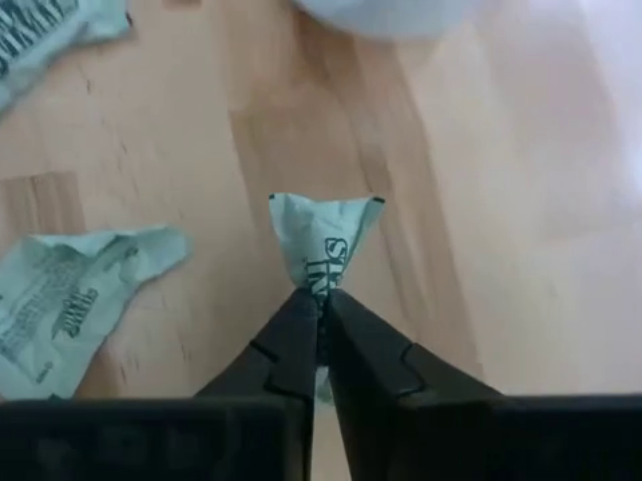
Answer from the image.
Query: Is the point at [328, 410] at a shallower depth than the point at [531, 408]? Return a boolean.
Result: false
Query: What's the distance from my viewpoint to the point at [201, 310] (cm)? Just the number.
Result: 11.4
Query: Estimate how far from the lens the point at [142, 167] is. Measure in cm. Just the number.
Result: 11.6
